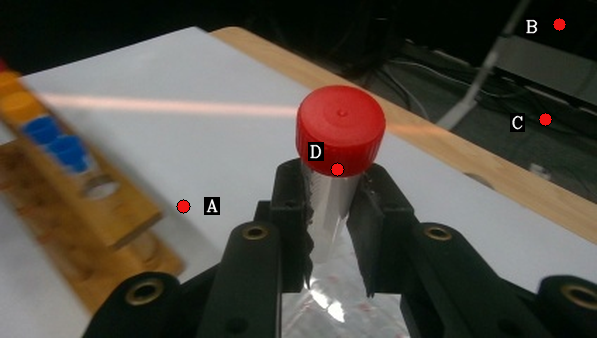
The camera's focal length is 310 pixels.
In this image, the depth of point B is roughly 141 centimeters.
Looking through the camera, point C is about 159 centimeters away.
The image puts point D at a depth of 6 centimeters.
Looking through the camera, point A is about 30 centimeters away.
